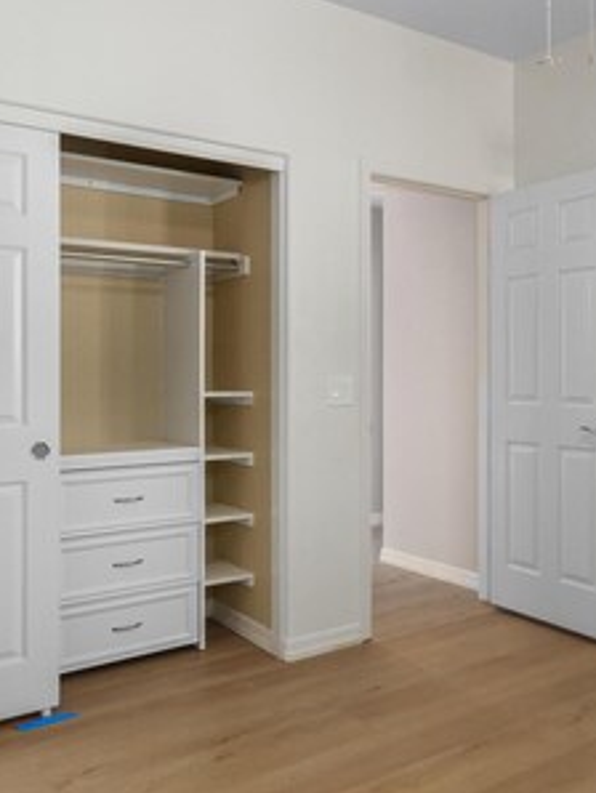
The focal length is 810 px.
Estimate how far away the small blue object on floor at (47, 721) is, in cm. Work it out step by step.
Endpoints: (15, 728), (77, 714)
Real size ≈ 22.0 cm
Size in pixels = √((77 − 15)² + (728 − 714)²) = 64 px
Distance from the camera = focal length × real size / size in pixels = 810 × 22.0 / 64 = 278.4 cm
